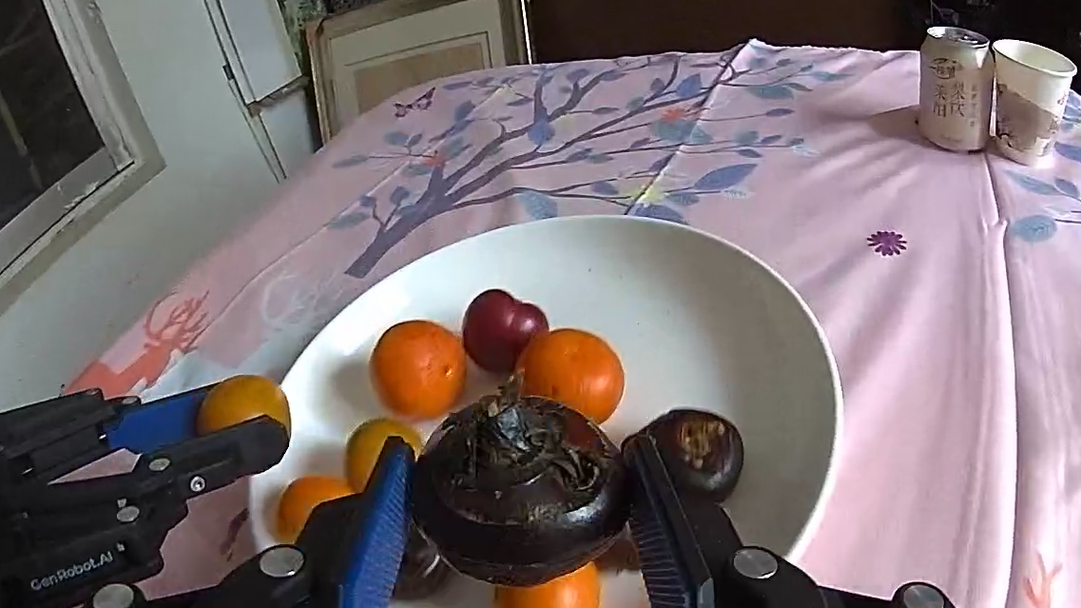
**Question:** Depth estimate for the chestnut at (x=523, y=503), please.
(a) 23.7 centimeters
(b) 15.6 centimeters
(c) 10.2 centimeters
(d) 6.7 centimeters
**Answer:** (c)

**Question:** How wide is the chestnut at (x=523, y=503), so I know how far to open the claw?
(a) 4.1 centimeters
(b) 8.7 centimeters
**Answer:** (a)

**Question:** How much distance separates the camera from the bench at (x=994, y=370)?
(a) 21.1 centimeters
(b) 46.1 centimeters
**Answer:** (a)

